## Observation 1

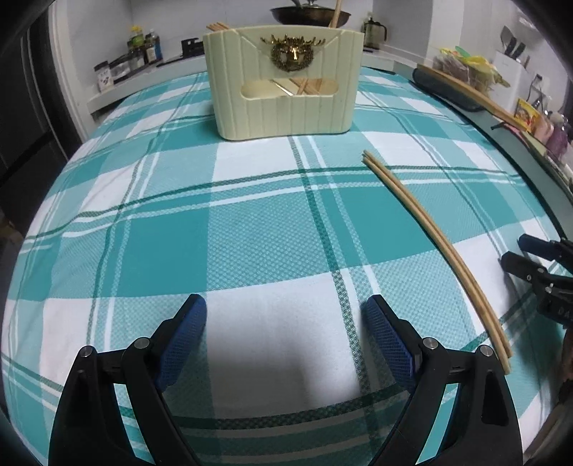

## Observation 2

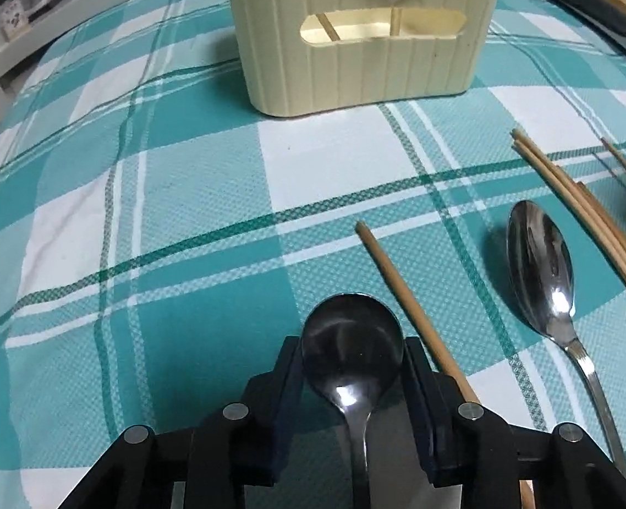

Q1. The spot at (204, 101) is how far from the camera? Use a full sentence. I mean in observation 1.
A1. Looking through the camera, the spot at (204, 101) is about 31.7 cm away.

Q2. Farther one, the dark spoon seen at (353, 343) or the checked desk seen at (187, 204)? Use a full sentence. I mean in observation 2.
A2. Given the dark spoon seen at (353, 343) and the checked desk seen at (187, 204), the farther one from the lens is the checked desk.

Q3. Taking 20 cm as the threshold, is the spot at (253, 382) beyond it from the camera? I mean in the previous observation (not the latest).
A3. No.

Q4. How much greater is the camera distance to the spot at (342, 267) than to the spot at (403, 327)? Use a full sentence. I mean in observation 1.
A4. Relative to the spot at (403, 327), the spot at (342, 267) is further back by 5.4 cm.

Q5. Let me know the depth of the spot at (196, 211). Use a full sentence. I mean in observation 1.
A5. The z-distance from the camera to the spot at (196, 211) is 16.2 cm.

